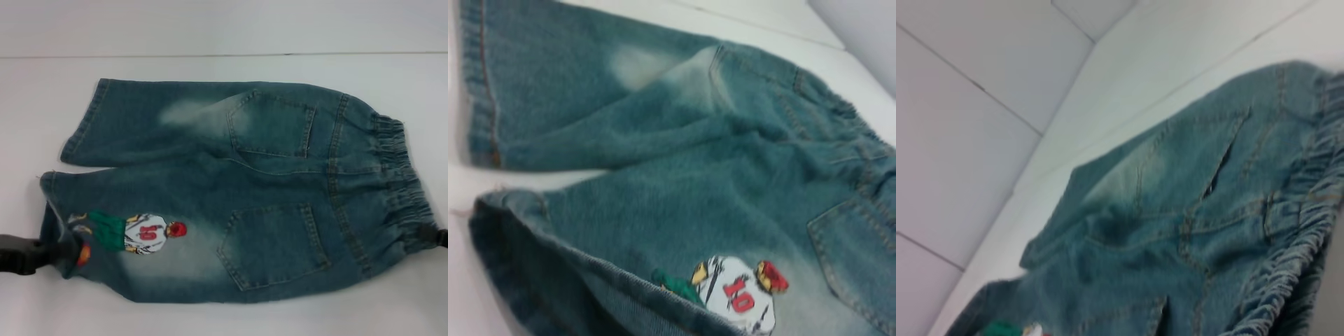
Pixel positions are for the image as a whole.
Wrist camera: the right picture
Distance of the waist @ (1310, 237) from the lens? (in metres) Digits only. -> 0.231
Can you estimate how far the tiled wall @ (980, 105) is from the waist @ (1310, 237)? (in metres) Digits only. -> 0.933
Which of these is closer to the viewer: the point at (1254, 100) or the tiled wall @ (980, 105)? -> point at (1254, 100)
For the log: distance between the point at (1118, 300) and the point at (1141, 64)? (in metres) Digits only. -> 0.548
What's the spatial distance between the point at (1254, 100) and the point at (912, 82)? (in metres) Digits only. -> 0.836
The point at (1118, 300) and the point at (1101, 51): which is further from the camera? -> point at (1101, 51)
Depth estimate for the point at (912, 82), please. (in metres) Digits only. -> 0.945
